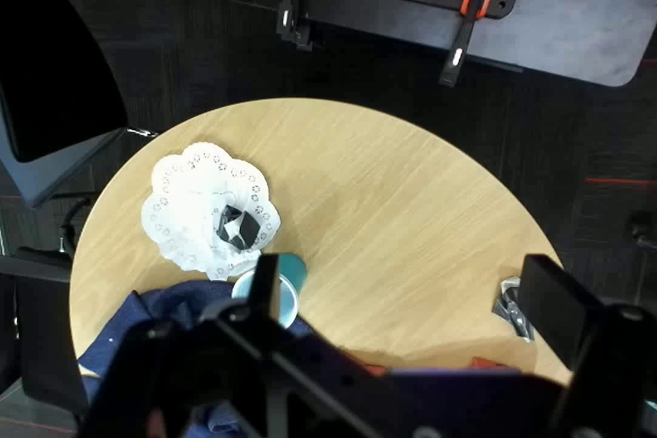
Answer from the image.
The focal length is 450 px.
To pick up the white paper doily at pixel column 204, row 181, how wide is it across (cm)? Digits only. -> 20.9
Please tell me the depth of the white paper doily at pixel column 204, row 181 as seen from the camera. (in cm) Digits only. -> 70.5
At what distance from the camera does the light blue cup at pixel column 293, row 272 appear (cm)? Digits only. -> 68.9
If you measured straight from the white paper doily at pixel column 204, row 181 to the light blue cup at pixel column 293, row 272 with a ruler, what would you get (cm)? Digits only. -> 20.2
